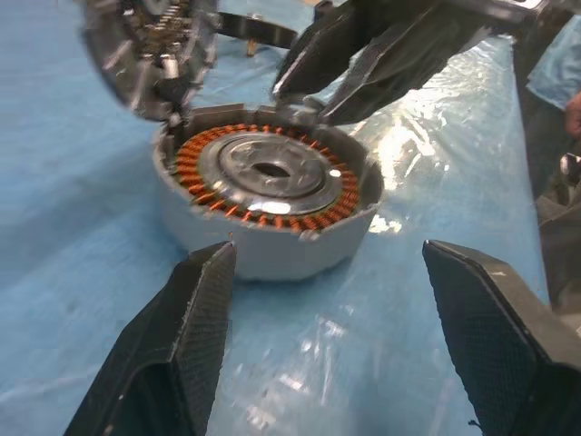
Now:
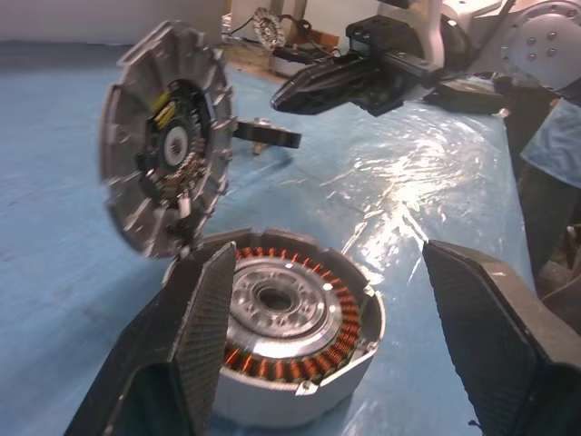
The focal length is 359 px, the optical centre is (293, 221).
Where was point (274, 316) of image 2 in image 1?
[272, 180]
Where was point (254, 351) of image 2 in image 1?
[253, 207]
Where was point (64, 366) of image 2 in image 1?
[59, 228]
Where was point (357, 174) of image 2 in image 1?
hidden
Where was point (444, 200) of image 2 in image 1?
[445, 107]
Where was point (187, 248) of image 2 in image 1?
[176, 116]
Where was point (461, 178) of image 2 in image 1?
[463, 89]
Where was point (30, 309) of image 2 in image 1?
[18, 179]
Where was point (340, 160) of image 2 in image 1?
hidden
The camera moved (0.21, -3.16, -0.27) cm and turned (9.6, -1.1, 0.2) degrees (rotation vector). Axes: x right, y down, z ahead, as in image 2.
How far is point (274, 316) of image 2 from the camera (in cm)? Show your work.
Match in image 1: (272, 180)
Lens distortion: small
Corrected for the turn = (272, 180) rotated by (-9.6, 1.1, -0.2) degrees = (279, 240)
Parallax in y = 240 - 316 = -76 px
Pixels from centre = 240 - 221 = 19 px
Depth = (focal length * move down - pixels from centre * move ahead) / parallax = (359 * (-3.16) - 19 * (-0.27)) / (-76) = (-1134.44 - (-5.13)) / (-76) = -1129.31 / (-76) = 14.9 cm
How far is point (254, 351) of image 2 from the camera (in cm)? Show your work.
Match in image 1: (253, 207)
Lens distortion: small
Corrected for the turn = (253, 207) rotated by (-9.6, 1.1, -0.2) degrees = (260, 268)
Parallax in y = 268 - 351 = -83 px
Pixels from centre = 268 - 221 = 47 px
Depth = (focal length * move down - pixels from centre * move ahead) / parallax = (359 * (-3.16) - 47 * (-0.27)) / (-83) = (-1134.44 - (-12.69)) / (-83) = -1121.75 / (-83) = 13.5 cm
